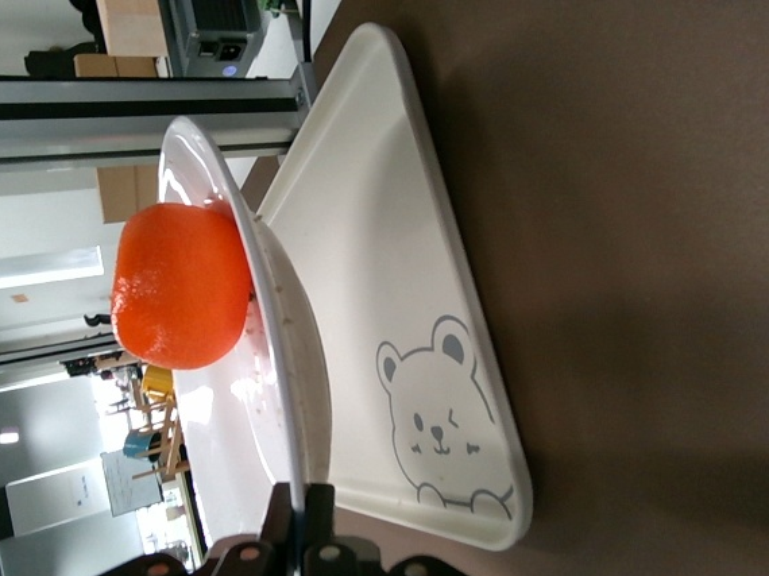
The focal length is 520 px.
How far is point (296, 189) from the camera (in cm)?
40.1
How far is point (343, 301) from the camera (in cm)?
35.9
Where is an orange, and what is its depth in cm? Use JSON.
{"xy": [182, 283], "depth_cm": 19.9}
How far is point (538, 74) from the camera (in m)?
0.183
